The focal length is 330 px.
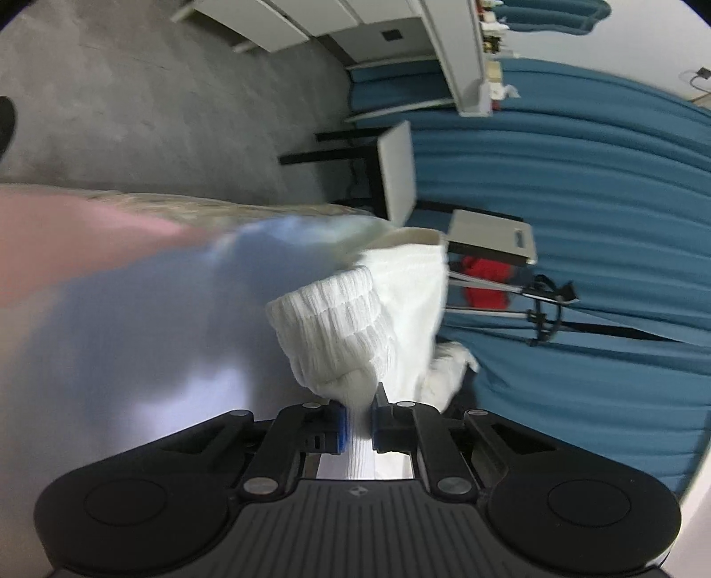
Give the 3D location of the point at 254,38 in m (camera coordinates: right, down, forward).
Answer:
(-0.328, -0.861, 0.766)

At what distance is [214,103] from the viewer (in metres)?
0.844

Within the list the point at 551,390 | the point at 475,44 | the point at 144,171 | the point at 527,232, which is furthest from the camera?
the point at 551,390

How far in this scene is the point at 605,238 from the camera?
138.9 cm

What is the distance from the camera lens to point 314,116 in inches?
54.24

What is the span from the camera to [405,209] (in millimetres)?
1388

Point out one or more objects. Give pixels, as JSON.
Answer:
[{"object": "white ribbed garment", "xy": [351, 320]}]

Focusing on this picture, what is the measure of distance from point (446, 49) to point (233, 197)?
3.008ft

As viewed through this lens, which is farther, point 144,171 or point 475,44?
point 475,44

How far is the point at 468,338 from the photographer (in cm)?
175.6

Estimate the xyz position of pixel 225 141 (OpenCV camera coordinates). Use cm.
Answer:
(-43.1, -54.1, 92.9)

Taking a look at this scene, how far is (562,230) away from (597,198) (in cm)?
29.2

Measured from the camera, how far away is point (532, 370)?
163.2cm

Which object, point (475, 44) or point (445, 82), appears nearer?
point (475, 44)

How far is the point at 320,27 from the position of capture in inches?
29.93

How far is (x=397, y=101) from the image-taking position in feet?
5.336

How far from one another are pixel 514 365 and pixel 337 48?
2005 millimetres

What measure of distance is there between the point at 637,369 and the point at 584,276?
0.651 meters
